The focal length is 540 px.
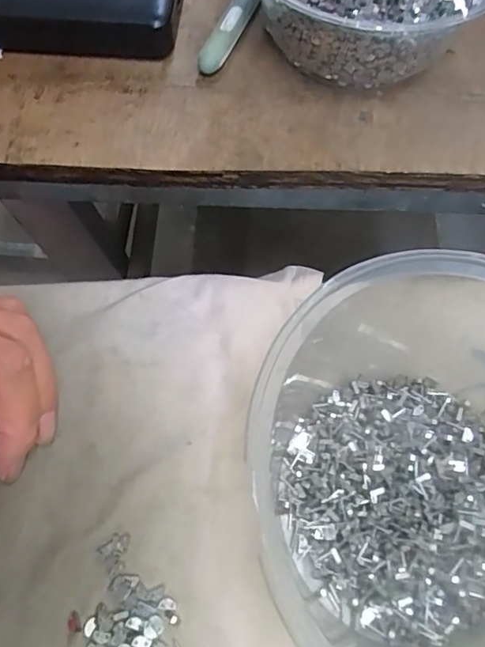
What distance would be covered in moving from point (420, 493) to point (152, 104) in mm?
221

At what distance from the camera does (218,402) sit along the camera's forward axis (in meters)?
0.236

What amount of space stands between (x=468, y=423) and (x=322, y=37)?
0.183 m

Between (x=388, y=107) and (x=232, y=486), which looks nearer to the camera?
(x=232, y=486)

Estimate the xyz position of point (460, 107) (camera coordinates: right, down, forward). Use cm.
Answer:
(11.5, -11.4, 27.2)

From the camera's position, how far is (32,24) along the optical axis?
27.0 cm

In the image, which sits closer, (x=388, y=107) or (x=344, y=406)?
(x=344, y=406)

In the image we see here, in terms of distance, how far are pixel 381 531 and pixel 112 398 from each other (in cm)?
12.2

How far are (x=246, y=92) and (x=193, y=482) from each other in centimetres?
19.3

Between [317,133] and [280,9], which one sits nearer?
[280,9]

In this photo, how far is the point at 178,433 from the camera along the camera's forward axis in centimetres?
23.1

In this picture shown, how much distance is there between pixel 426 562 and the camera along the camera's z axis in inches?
8.53

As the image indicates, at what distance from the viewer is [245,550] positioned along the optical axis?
0.217 meters

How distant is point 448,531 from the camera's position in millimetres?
220

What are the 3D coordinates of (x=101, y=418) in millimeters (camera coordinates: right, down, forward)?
(-60, 40, 236)

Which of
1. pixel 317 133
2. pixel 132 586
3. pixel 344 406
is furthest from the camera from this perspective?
pixel 317 133

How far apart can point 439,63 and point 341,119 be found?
0.214 feet

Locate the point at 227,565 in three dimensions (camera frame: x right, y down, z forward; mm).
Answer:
(-6, 91, 216)

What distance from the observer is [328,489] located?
0.223 m

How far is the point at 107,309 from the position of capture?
0.858ft

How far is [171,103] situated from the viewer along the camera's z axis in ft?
0.888

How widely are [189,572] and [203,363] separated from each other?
0.081 meters

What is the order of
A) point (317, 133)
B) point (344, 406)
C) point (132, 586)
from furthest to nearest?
point (317, 133), point (344, 406), point (132, 586)
